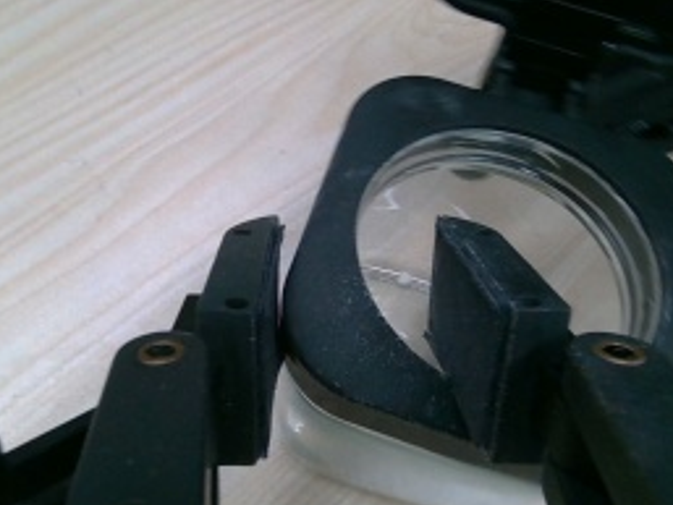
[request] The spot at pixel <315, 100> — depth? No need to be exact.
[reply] 23 centimeters
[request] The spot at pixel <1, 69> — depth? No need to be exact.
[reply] 22 centimeters
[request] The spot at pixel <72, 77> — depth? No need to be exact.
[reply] 22 centimeters
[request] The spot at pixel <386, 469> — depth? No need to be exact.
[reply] 16 centimeters
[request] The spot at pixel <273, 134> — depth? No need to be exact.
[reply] 22 centimeters
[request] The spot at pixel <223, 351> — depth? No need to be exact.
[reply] 8 centimeters
